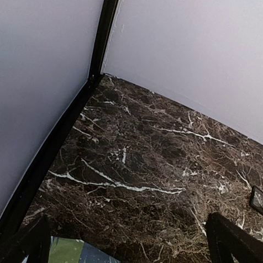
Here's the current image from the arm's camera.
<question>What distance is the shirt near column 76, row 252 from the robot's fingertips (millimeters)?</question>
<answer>191 millimeters.</answer>
